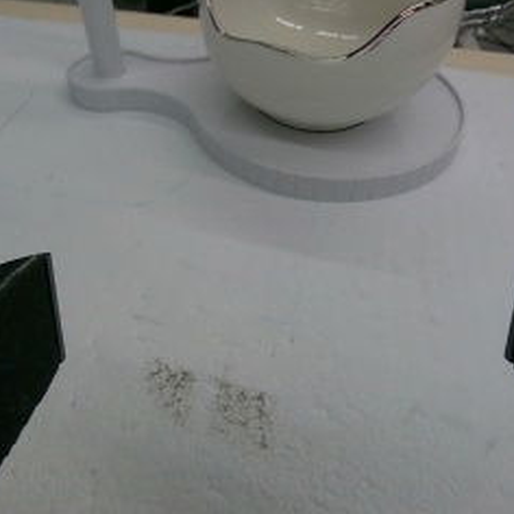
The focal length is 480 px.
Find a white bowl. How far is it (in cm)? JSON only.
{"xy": [321, 62], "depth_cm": 21.2}
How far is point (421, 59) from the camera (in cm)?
22.3
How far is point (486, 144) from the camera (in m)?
0.289
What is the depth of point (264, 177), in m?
0.255
